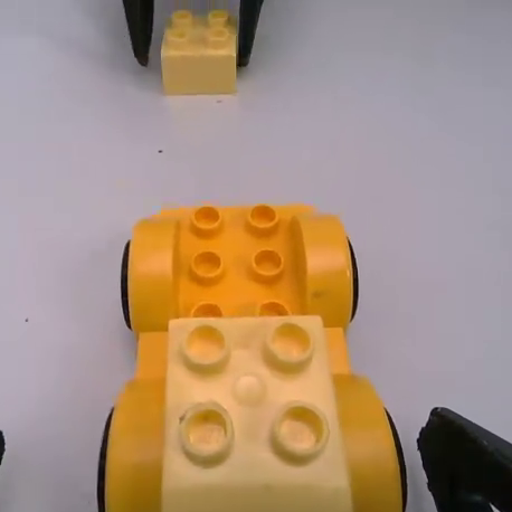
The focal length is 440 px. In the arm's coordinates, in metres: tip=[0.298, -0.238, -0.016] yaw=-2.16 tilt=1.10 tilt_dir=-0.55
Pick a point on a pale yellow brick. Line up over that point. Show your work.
Pale yellow brick: pixel (254, 480)
Spot straight below the gripper: (208, 430)
Error right in the picture ≈ 0.009 m
Error up in the picture ≈ -0.013 m
Picture right, in the arm's axes = (cos(yaw), sin(yaw)) = (cos(-2.16), sin(-2.16)) = (-0.556, -0.831)
Picture up, in the arm's axes = (-sin(yaw), cos(yaw)) = (0.831, -0.556)
Move = error right × picture right + error up × picture up = 0.009 × (-0.556, -0.831) + (-0.013) × (0.831, -0.556) = (-0.016, 0.000) m
New position = tip + move = (0.298, -0.238) + (-0.016, 0.000) = (0.282, -0.238) m
Distance to move = √((-0.016)² + 0.000²) = 0.016 m
Lined up before the move (within 0.02 m)? 0.016 < 0.02, so yes
